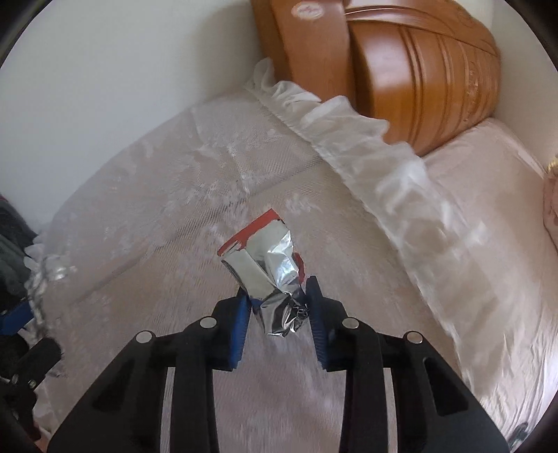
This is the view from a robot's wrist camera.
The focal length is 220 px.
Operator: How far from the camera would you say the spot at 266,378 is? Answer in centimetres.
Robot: Its depth is about 12.9 cm.
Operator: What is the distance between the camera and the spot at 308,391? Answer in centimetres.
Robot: Maybe 12.0 cm.
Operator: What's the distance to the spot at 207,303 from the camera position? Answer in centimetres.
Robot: About 16.3 cm.
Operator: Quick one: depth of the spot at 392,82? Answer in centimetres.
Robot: Looks like 31.5 cm.
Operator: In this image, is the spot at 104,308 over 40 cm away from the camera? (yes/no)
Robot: no
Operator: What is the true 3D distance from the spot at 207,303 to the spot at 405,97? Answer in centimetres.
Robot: My estimate is 52.3 cm.
